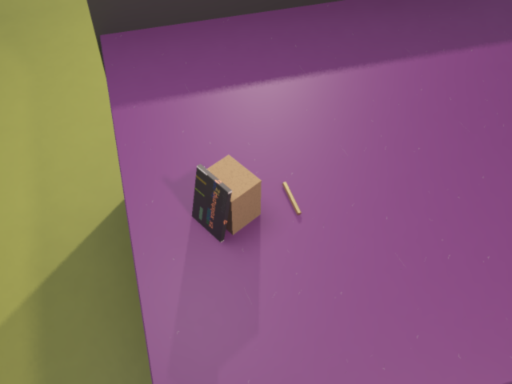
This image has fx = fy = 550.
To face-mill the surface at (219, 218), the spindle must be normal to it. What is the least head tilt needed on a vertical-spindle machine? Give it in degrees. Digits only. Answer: 79
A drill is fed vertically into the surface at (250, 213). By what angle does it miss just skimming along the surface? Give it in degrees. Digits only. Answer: 0
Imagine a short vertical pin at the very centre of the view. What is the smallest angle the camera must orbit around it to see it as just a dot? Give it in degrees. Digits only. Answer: 40
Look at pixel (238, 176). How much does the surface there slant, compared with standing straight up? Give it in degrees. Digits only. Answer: 90
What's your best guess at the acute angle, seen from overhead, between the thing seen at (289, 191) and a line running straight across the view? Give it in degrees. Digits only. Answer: 71
